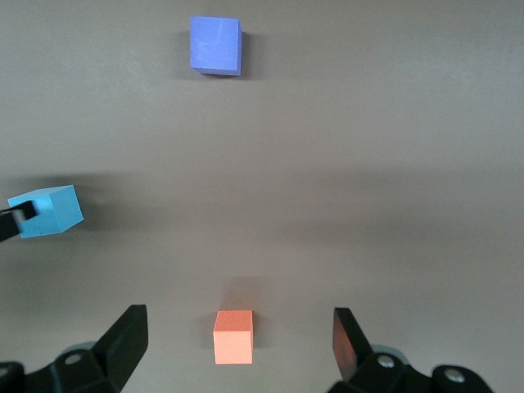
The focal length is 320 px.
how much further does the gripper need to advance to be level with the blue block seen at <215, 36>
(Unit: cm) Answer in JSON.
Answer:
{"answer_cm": 25.6}
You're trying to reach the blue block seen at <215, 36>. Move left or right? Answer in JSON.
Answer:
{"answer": "left"}
